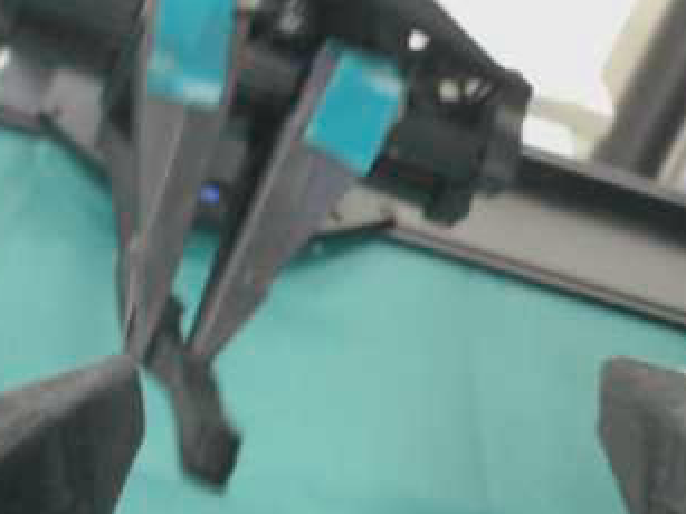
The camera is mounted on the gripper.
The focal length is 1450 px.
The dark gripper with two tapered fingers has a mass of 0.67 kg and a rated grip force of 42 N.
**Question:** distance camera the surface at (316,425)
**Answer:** About 643 mm.

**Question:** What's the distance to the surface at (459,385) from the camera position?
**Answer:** About 701 mm.

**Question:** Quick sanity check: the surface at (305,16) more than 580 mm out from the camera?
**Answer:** No.

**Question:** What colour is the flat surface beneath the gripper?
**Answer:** The surface is teal green.

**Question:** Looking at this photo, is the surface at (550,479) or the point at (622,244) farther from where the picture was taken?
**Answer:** The point at (622,244).

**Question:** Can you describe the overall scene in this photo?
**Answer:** A dark robotic gripper with two tapered fingers reaches over a teal-green surface, close to a small dark object. Parts of another gripper's dark fingers show at the lower left and right edges. A grey rail-like edge and a bright area are in the background, and the image is blurry.

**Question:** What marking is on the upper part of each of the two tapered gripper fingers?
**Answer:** A bright blue patch

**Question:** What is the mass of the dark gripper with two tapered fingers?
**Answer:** 0.67 kg

